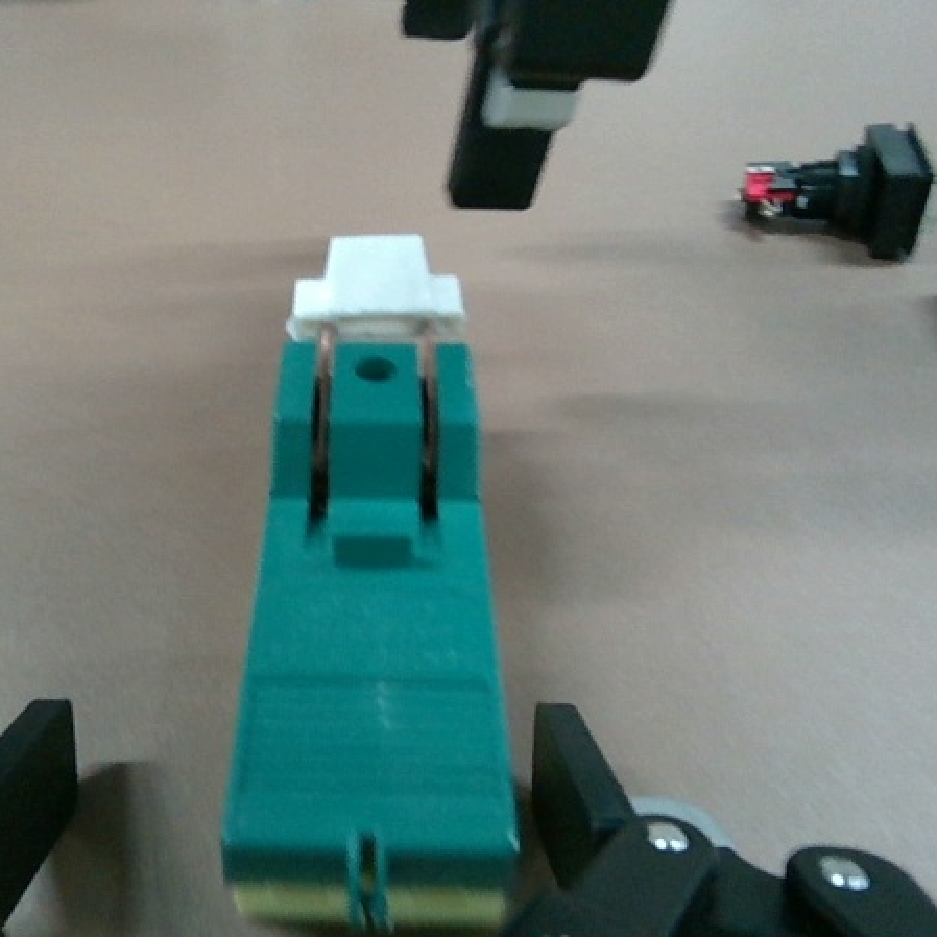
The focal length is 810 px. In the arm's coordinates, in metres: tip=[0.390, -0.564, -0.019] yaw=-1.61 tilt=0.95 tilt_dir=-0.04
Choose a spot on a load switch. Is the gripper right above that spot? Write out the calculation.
Load switch: at (372, 627)
Going straight down, the gripper lands at: (304, 751)
Gap right in the picture ~ 0.014 m
Gap up in the picture ~ 0.002 m
Picture right, in the arm's axes = (cos(yaw), sin(yaw)) = (cos(-1.61), sin(-1.61)) = (-0.039, -0.999)
Picture up, in the arm's axes = (-sin(yaw), cos(yaw)) = (0.999, -0.039)
Move = gap right * picture right + gap up * picture up = 0.014 * (-0.039, -0.999) + 0.002 * (0.999, -0.039) = (0.001, -0.014) m
Target = tip + move = (0.390, -0.564) + (0.001, -0.014) = (0.391, -0.578) m
Length of the move = sqrt(0.001**2 + (-0.014)**2) = 0.014 m
Lined up (within 0.02 m)? 0.014 < 0.02, so yes
